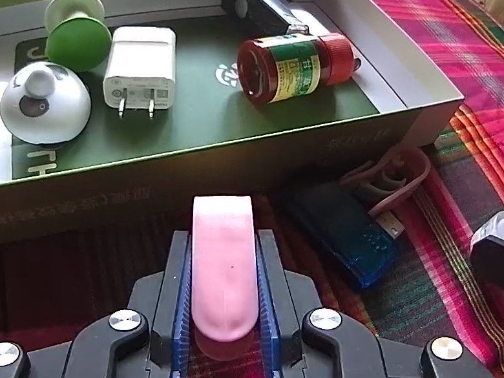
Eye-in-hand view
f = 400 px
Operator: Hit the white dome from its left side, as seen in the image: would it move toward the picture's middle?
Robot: yes
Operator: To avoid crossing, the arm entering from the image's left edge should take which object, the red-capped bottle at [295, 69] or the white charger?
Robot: the white charger
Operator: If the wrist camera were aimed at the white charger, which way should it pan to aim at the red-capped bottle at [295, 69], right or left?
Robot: right
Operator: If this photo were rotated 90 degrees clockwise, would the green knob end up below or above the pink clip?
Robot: above
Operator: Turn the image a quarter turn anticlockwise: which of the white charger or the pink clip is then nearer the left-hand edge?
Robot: the white charger
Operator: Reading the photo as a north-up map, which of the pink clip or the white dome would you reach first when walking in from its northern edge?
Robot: the white dome
